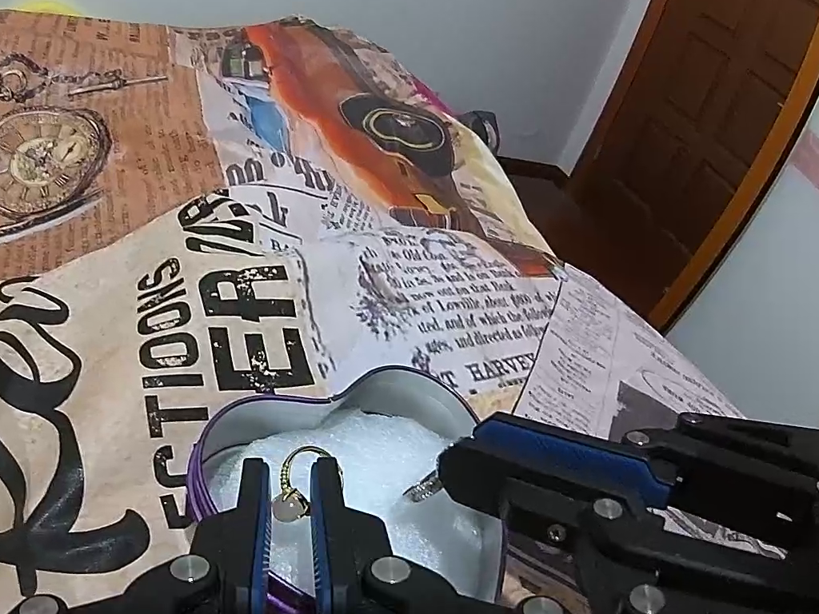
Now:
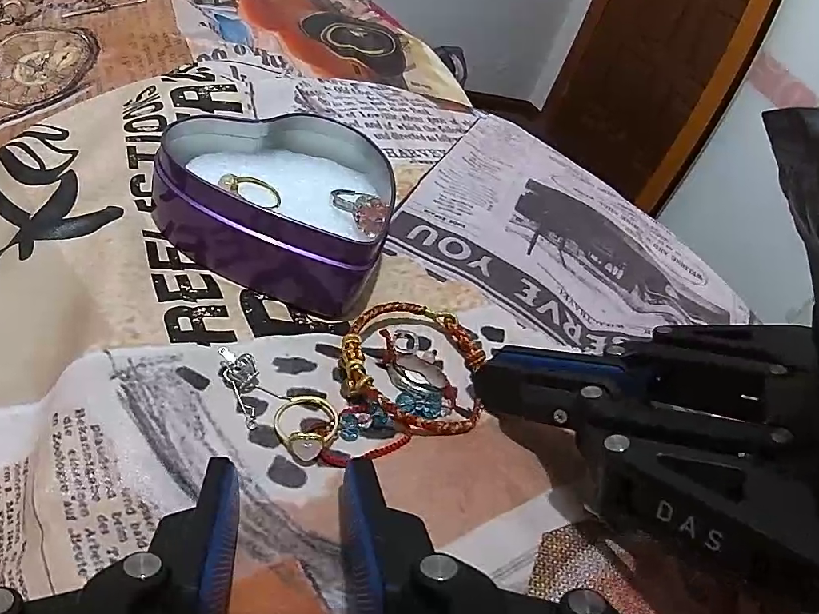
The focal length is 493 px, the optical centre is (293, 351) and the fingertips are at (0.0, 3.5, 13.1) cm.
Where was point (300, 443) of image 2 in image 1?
out of view
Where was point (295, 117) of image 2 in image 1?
[371, 379]
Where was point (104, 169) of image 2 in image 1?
[116, 438]
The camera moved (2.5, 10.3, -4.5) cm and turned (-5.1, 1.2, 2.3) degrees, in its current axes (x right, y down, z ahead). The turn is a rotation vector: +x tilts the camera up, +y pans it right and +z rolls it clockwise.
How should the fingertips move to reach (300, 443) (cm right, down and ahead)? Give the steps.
In image 1: out of view, so can't triangulate
Estimated depth ≈ 13.7 cm
Right of the camera = (x − centre x) × depth ÷ focal length = (300 − 293) × 13.7 ÷ 493 = 0.2 cm
Down from the camera = (y − centre y) × depth ÷ focal length = (443 − 351) × 13.7 ÷ 493 = 2.6 cm
Offset = (right, down, depth) − fingertips = (0.2, 2.6, 13.7) − (0.0, 3.5, 13.1) = (0.2, -0.9, 0.6) cm
If I closed now, would that point be between the fingertips? maybe
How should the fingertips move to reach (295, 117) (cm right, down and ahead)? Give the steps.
In image 1: (371, 379)
Lens distortion: too large to triangulate
Estimated depth ≈ 21.4 cm
Right of the camera ≈ 0.1 cm
Down from the camera ≈ -11.0 cm
Offset = (right, down, depth) − fingertips = (0.1, -11.0, 21.4) − (0.0, 3.5, 13.1) = (0.1, -14.5, 8.3) cm
If I closed now, would that point be between the fingertips? no
